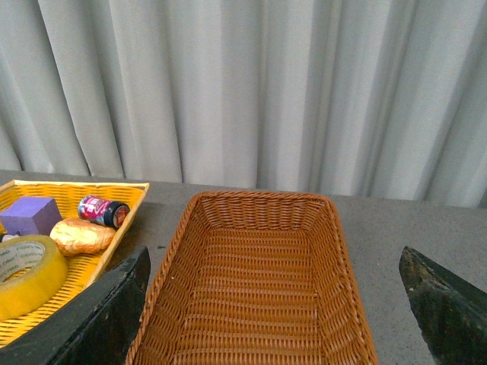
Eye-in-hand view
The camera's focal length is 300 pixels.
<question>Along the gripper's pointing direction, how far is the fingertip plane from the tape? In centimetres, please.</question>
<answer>approx. 20.2 centimeters</answer>
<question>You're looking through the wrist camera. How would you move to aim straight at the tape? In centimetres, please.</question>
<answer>29.1 centimeters left, 22.7 centimeters down</answer>
